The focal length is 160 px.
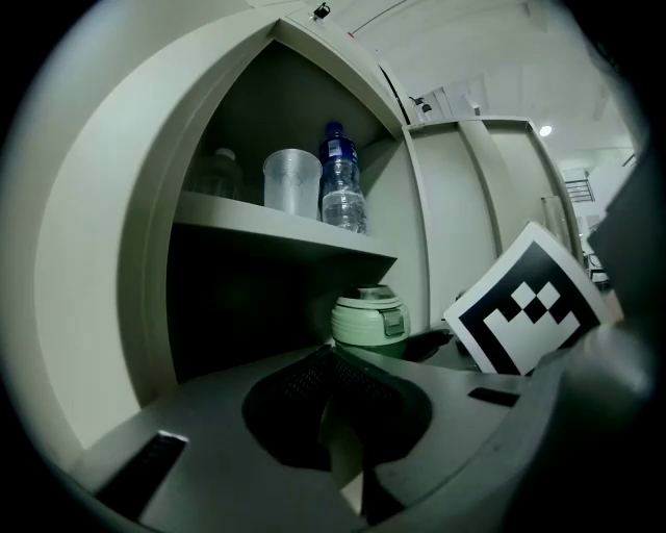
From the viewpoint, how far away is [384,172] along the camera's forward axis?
10.29 inches

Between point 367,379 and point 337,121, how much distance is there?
359 mm

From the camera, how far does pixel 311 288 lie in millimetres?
407

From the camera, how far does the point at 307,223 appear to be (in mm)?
125

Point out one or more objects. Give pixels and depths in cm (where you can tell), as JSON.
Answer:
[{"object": "shelf", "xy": [280, 225], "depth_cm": 10.8}, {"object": "clear plastic cup", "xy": [291, 183]}, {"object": "water bottle", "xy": [340, 183]}]

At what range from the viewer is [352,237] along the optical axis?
16.5 cm

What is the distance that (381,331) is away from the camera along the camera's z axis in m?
0.134

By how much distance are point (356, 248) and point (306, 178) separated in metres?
0.089

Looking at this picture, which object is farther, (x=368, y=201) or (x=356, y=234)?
(x=368, y=201)

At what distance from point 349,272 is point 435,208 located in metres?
0.191

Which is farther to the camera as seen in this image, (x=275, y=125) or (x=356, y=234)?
(x=275, y=125)

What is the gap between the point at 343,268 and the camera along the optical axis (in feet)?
1.068

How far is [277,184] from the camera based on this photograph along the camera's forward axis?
0.444ft

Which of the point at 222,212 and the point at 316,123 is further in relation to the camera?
the point at 316,123

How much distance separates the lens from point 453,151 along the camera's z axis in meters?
0.178

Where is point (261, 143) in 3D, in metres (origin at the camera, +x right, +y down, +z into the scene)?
(-0.149, -0.258, 0.260)

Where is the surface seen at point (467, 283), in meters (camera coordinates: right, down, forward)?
(0.178, 0.022, 0.171)

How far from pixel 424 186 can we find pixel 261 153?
336mm
